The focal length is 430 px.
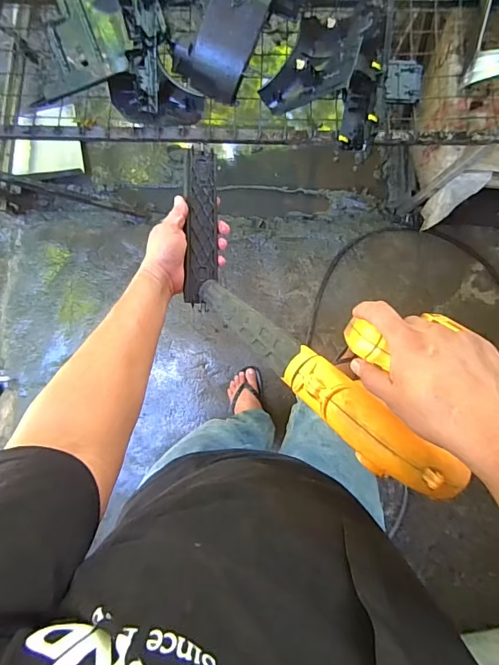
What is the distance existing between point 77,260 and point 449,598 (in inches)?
63.78

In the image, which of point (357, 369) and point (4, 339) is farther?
point (4, 339)

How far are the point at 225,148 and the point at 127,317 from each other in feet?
4.121

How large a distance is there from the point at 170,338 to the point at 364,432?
3.718ft

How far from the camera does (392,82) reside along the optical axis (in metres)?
0.859

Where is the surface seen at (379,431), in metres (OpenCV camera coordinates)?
(0.119, 0.088, 0.413)

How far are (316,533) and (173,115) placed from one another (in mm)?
828

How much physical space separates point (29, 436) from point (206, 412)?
1.115m

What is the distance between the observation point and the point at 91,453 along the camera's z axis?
39.8 centimetres

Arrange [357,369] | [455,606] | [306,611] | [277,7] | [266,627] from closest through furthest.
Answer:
[266,627]
[306,611]
[357,369]
[277,7]
[455,606]

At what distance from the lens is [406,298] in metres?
1.459

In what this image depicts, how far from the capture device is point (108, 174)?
158.5 cm

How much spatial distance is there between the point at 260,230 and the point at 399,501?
1001 mm

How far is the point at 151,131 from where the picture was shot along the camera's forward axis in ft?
2.864

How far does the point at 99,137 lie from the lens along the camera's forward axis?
0.886 metres

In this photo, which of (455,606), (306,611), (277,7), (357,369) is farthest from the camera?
(455,606)

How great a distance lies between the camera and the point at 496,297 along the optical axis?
1.398 meters

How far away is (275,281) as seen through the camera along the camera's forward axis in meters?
1.473

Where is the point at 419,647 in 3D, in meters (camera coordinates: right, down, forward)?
(0.104, 0.192, 0.292)

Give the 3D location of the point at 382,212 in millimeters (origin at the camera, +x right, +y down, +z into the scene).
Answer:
(475, -438, 1514)

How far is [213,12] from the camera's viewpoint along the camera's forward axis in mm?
772

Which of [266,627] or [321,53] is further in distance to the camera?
[321,53]

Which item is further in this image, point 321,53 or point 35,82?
point 35,82
